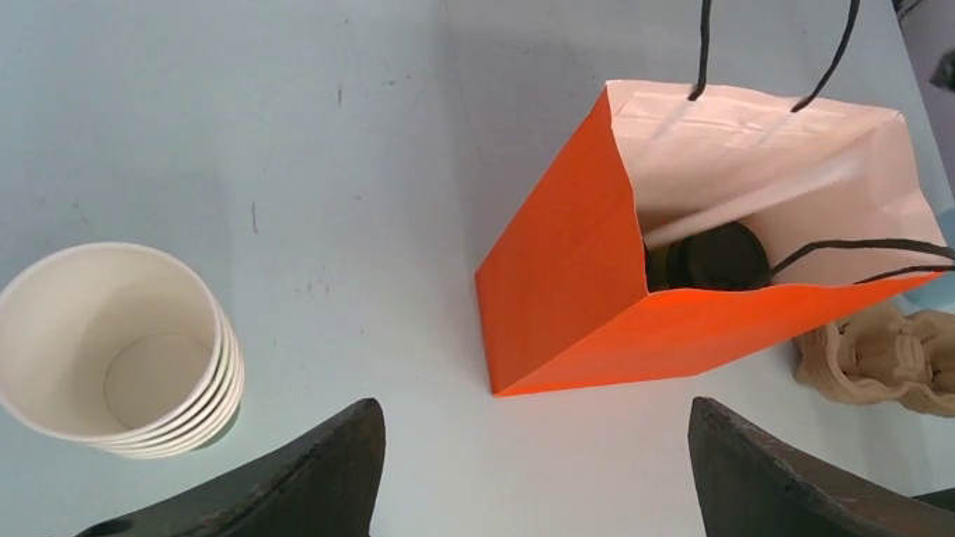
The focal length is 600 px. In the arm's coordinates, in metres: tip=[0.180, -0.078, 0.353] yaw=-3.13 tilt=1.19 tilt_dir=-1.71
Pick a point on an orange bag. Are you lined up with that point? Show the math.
Orange bag: pixel (664, 154)
Where the gripper would land if lowered vertically: (388, 479)
Error right in the image ≈ 0.137 m
Error up in the image ≈ 0.191 m
Image right, in the arm's axes = (cos(yaw), sin(yaw)) = (cos(-3.13), sin(-3.13)) = (-1.000, -0.012)
Image up, in the arm's axes = (-sin(yaw), cos(yaw)) = (0.012, -1.000)
Move = error right × image right + error up × image up = 0.137 × (-1.000, -0.012) + 0.191 × (0.012, -1.000) = (-0.135, -0.193) m
Goal = tip + move = (0.180, -0.078) + (-0.135, -0.193) = (0.045, -0.271) m
Distance to move = √((-0.135)² + (-0.193)²) = 0.236 m
Lined up (within 0.02 m)? 0.236 ≥ 0.02, so no
